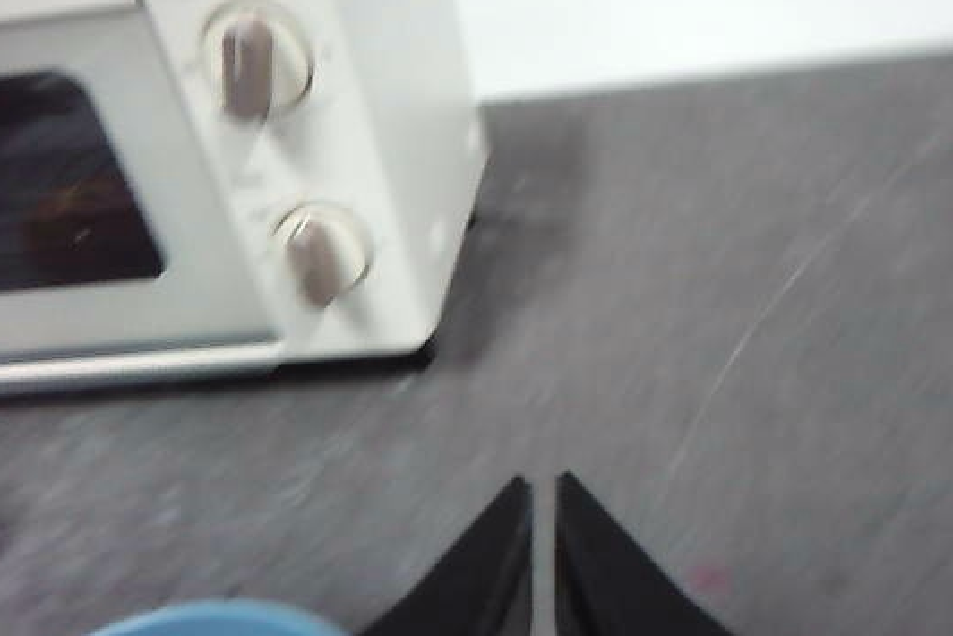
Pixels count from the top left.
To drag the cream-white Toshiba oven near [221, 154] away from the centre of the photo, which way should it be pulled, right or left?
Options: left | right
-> left
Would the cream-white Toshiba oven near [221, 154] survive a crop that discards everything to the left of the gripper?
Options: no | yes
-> no
